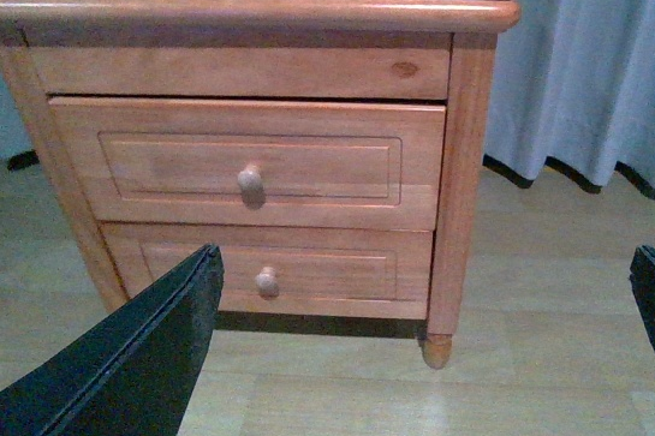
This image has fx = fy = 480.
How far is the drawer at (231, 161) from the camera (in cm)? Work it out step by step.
True span ≈ 37.7 cm
Edges: (71, 157), (439, 168)
Span in the image = √((439 − 71)² + (168 − 157)²) = 368 px
Depth = focal length × true span ÷ span in the image = 480 × 37.7 ÷ 368 = 49.2 cm
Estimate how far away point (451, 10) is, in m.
0.384
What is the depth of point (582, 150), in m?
1.014
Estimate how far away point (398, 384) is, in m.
0.637
